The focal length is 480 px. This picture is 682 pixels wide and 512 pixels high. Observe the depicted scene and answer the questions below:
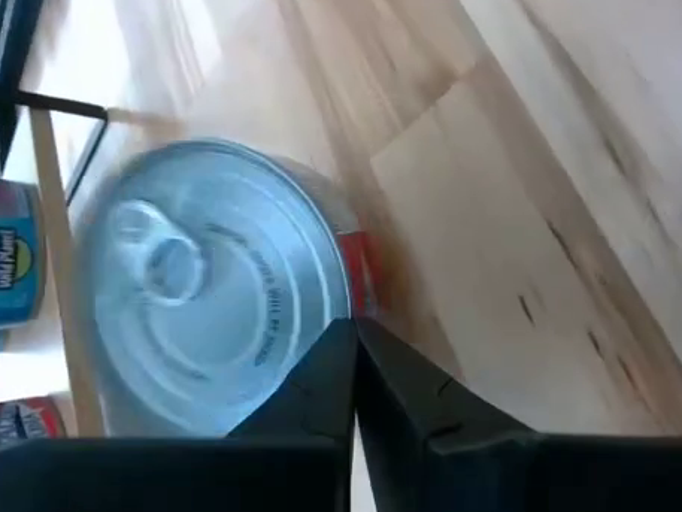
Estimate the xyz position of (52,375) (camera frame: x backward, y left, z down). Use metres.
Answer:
(-0.227, 0.141, 0.059)

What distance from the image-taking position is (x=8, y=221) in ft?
0.735

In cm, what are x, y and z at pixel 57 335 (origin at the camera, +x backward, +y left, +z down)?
(-22.1, 13.5, 3.8)

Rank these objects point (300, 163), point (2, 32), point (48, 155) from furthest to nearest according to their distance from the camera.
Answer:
1. point (2, 32)
2. point (48, 155)
3. point (300, 163)

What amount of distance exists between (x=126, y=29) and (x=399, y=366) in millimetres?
278

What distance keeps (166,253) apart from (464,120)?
8.4cm

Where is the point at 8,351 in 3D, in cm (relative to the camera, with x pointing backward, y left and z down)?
(-29.9, 21.6, 6.2)

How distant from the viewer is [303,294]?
11.5 cm

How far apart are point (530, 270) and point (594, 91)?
39mm

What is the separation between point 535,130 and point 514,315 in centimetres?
4.2

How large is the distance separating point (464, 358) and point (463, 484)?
0.245ft

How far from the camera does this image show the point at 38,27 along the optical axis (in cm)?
41.1

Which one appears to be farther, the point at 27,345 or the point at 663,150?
the point at 27,345

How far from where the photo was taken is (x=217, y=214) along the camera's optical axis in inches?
4.80

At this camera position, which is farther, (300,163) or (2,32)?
(2,32)

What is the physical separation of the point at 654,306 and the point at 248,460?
0.089 metres

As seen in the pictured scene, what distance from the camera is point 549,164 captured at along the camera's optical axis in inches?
4.24

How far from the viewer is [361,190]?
0.146 meters

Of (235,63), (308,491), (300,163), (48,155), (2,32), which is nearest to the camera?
(308,491)

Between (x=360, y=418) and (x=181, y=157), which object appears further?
(x=181, y=157)

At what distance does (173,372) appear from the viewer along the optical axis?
12.7 cm

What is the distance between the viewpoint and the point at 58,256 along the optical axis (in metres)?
0.232

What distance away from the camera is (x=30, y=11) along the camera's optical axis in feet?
1.345
